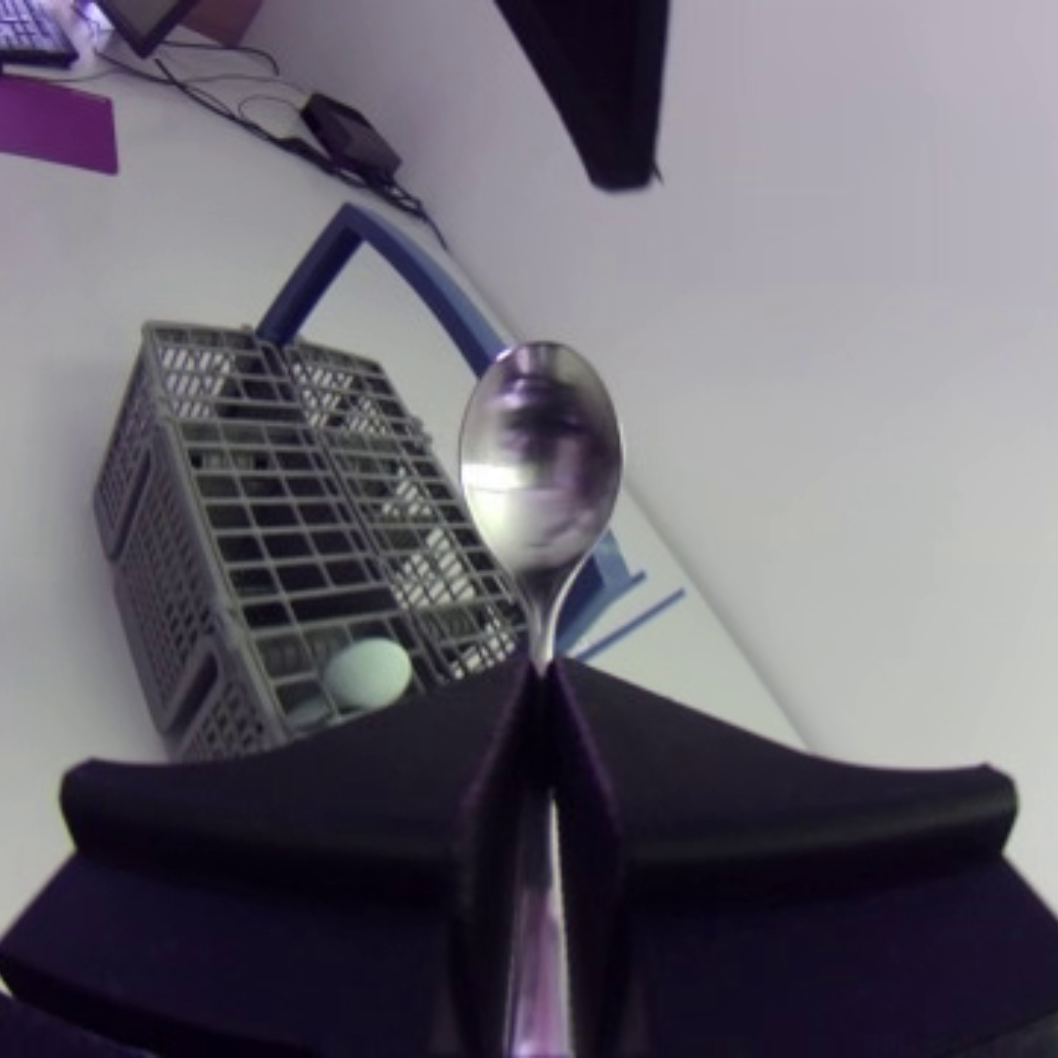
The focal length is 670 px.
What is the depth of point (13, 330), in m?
0.331
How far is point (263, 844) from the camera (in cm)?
4.0
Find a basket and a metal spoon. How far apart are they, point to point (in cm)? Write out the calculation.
Basket: pixel (292, 542), depth ≈ 24.1 cm
Metal spoon: pixel (539, 436), depth ≈ 11.7 cm
Difference in the image plane ≈ 10.0 cm
Depth difference = 24.1 - 11.7 = 12.4 cm
Total distance = √(difference in the image plane² + depth difference²) = √(10.0² + 12.4²) = 15.9 cm
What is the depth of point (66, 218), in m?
0.433
